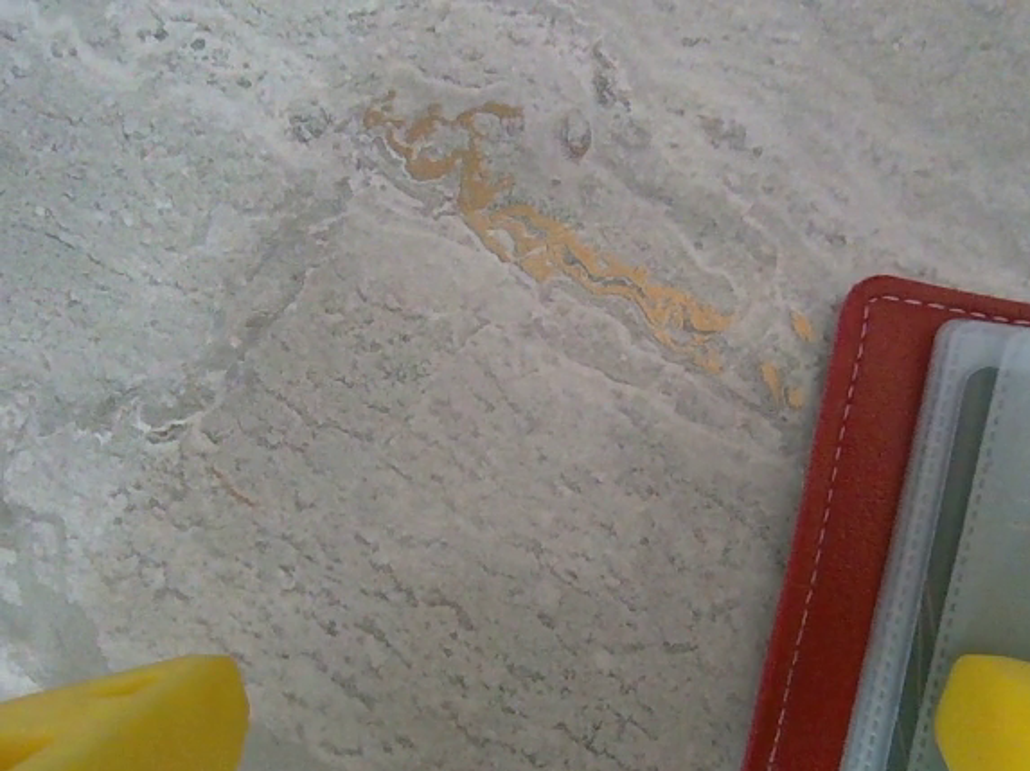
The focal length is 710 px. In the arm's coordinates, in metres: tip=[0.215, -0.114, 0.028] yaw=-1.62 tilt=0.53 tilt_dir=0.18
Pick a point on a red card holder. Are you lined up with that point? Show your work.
Red card holder: pixel (892, 319)
Where the gripper would land: (609, 663)
Offset right in the image ≈ 0.043 m
Offset up in the image ≈ 0.052 m
Image right, in the arm's axes = (cos(yaw), sin(yaw)) = (cos(-1.62), sin(-1.62)) = (-0.049, -0.999)
Image up, in the arm's axes = (-sin(yaw), cos(yaw)) = (0.999, -0.049)
Move = offset right × image right + offset up × image up = 0.043 × (-0.049, -0.999) + 0.052 × (0.999, -0.049) = (0.050, -0.046) m
New position = tip + move = (0.215, -0.114) + (0.050, -0.046) = (0.265, -0.160) m
Distance to move = √(0.050² + (-0.046)²) = 0.068 m
Lined up (within 0.02 m)? 0.068 ≥ 0.02, so no
